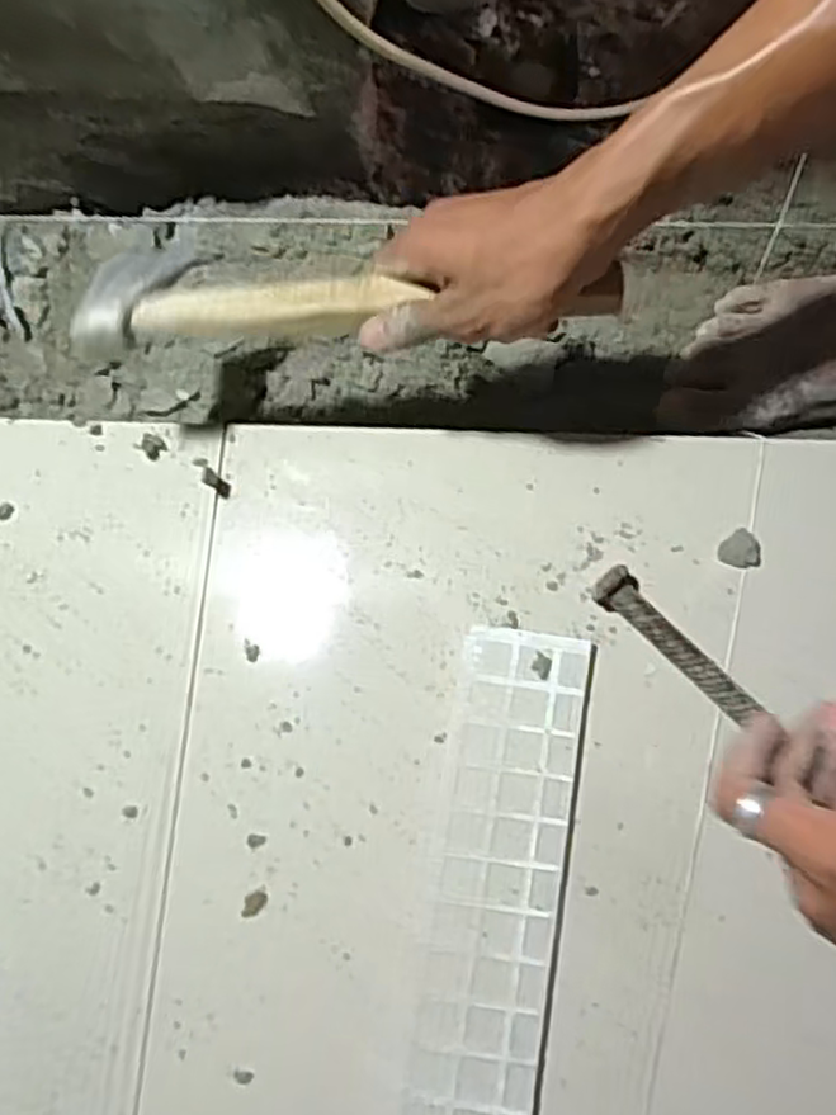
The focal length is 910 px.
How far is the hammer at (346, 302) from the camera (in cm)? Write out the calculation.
Edge pixels: (75, 313), (620, 263)
Real span parallel to the image plane ≈ 30.0 cm
Span in pixels = sqrt((620 - 75)^2 + (313 - 263)^2) = 547 px
Depth = focal length * real span / span in pixels = 910 * 30.0 / 547 = 49.9 cm
